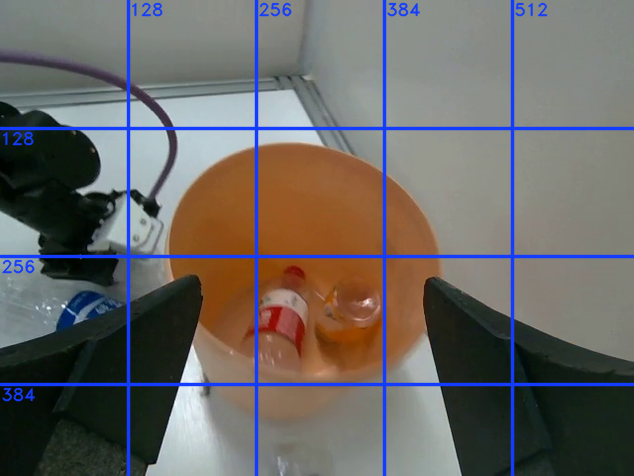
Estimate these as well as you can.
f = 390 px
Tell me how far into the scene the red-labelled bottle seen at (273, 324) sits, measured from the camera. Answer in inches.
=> Approx. 15.5 in
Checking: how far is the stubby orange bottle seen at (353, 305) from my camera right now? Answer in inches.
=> Approx. 17.8 in
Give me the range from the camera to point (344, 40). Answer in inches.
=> Approx. 28.2 in
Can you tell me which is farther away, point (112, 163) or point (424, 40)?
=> Point (112, 163)
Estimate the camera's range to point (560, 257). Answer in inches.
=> Approx. 15.9 in
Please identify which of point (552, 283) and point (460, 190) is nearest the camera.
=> Point (552, 283)
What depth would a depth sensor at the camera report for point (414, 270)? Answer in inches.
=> Approx. 15.2 in
